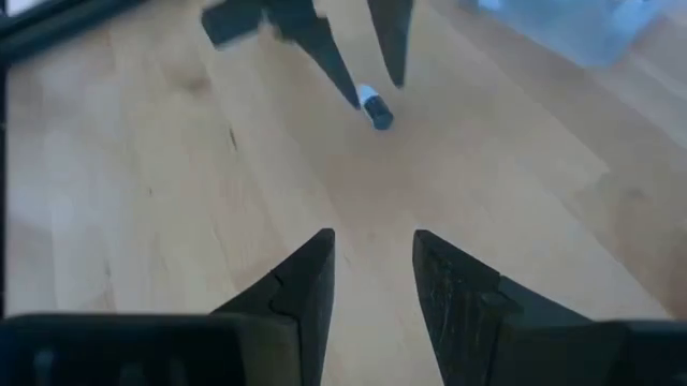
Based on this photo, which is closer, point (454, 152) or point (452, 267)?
point (452, 267)

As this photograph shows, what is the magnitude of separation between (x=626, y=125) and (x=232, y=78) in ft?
1.16

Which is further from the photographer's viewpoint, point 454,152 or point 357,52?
point 357,52

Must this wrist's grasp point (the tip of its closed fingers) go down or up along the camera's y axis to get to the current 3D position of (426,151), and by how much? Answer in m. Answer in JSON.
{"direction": "up", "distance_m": 0.051}

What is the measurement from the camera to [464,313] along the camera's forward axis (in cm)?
7.1

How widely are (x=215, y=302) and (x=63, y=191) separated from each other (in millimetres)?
208

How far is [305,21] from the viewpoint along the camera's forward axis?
0.685 feet

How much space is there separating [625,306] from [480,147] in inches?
5.48

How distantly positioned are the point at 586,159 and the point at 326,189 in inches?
7.77

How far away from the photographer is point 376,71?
32.8 centimetres

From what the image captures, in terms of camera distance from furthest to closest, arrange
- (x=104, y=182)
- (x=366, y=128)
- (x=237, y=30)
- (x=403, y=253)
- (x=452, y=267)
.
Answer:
(x=104, y=182) → (x=366, y=128) → (x=403, y=253) → (x=237, y=30) → (x=452, y=267)

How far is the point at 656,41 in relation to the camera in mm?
288

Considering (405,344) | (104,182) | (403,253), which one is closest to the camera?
(405,344)

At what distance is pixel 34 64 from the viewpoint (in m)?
0.43

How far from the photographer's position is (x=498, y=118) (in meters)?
0.28

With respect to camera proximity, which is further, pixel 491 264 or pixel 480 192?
pixel 480 192

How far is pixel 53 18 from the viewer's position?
1.427ft

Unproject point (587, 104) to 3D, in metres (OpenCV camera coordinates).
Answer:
(0.196, -0.070, 0.274)

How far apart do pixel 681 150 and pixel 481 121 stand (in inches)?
5.38

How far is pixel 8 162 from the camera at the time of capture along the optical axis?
36.3cm

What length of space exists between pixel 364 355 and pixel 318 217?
10.5cm

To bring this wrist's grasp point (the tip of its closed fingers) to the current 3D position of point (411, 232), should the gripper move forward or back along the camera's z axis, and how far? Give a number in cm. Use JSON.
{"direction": "forward", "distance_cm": 14.4}

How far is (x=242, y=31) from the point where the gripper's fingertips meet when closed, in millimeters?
155

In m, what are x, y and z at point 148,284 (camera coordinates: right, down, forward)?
(-0.154, 0.074, 0.271)

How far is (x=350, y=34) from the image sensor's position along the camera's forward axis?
0.36 metres

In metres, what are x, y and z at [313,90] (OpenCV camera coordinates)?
(-0.027, -0.097, 0.331)

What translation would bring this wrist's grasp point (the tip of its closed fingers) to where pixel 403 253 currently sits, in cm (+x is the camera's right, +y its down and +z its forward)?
(3.3, 2.6, 13.8)
